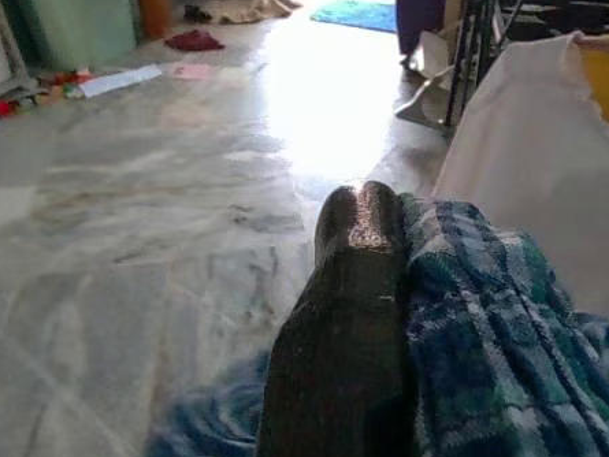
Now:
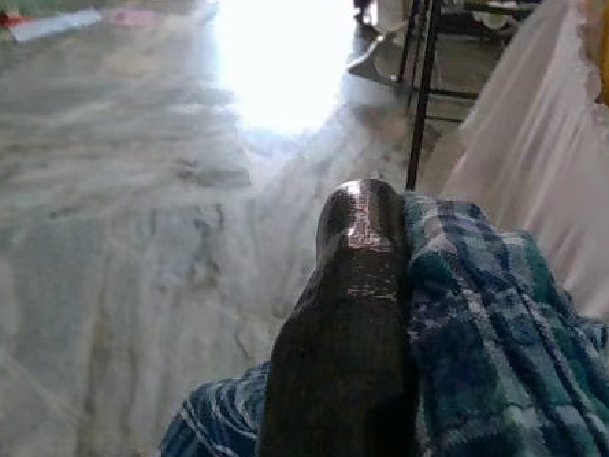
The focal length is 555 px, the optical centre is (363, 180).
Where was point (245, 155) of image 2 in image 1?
[297, 200]
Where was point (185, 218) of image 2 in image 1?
[240, 262]
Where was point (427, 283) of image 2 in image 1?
on the gripper
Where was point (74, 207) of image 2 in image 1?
[137, 252]
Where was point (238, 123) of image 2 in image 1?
[290, 169]
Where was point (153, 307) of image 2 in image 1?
[211, 350]
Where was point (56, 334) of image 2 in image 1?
[120, 376]
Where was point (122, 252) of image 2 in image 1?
[181, 296]
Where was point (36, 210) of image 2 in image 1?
[102, 255]
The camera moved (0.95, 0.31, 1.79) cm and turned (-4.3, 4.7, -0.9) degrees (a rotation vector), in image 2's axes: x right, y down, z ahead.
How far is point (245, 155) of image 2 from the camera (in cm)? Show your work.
Match in image 1: (297, 200)
Lens distortion: small
Corrected for the turn = (297, 200) rotated by (4.3, -4.7, 0.9) degrees = (250, 157)
Parallax in x = 250 − 245 = 5 px, too small to triangulate
Depth ≈ 132.3 cm
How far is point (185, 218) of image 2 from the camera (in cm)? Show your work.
Match in image 1: (240, 262)
Lens distortion: small
Corrected for the turn = (240, 262) rotated by (4.3, -4.7, 0.9) degrees = (191, 219)
Parallax in x = 191 − 185 = 6 px, too small to triangulate
Depth ≈ 115.0 cm
